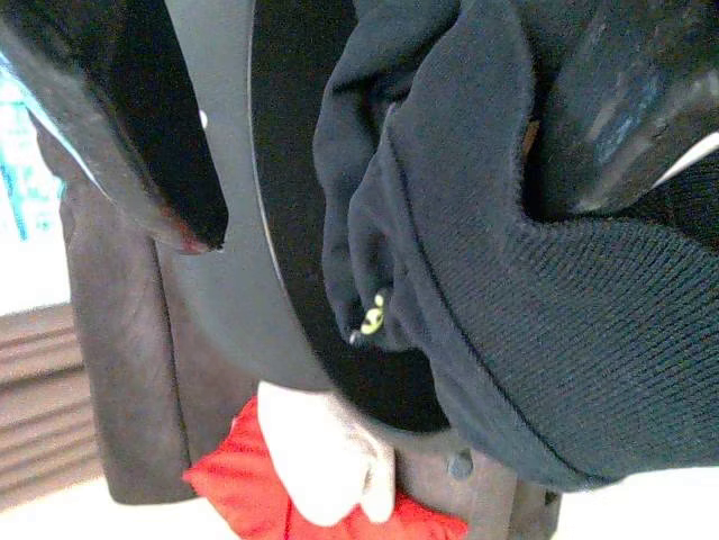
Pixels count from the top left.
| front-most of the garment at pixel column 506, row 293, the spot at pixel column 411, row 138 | the garment at pixel column 506, row 293 |
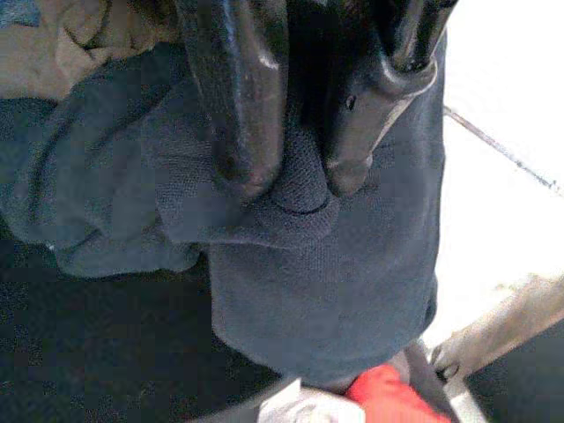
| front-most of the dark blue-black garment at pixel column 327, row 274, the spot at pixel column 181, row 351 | the dark blue-black garment at pixel column 327, row 274 |
